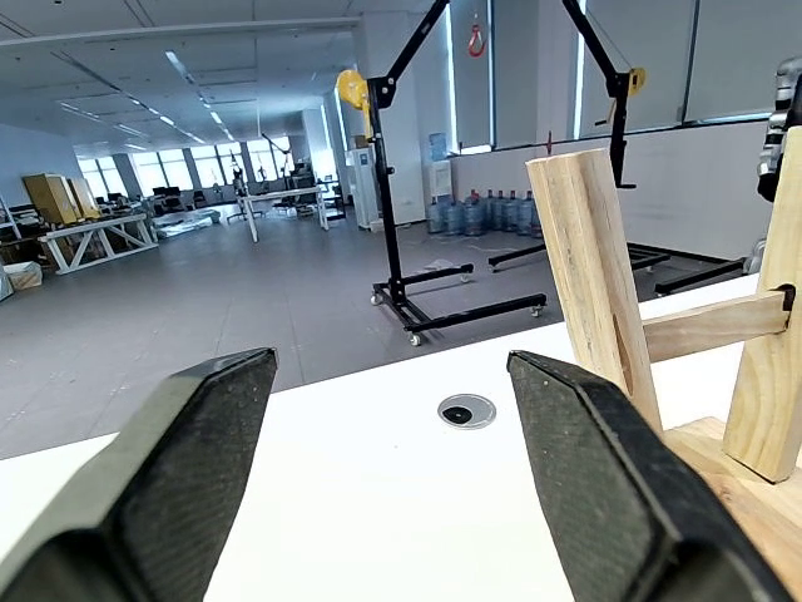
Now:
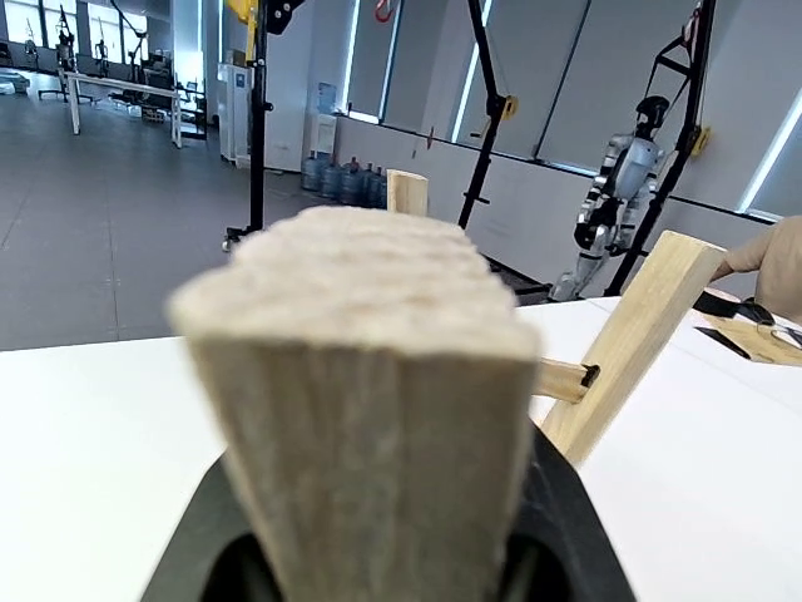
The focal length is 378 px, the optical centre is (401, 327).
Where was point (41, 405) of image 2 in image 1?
[266, 445]
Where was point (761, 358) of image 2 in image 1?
out of view
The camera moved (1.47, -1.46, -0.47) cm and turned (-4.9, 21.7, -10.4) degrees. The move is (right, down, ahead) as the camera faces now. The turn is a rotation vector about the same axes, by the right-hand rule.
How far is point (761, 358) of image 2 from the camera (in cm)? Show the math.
Match in image 1: out of view, so can't triangulate
Depth by eye ≈ 67.6 cm
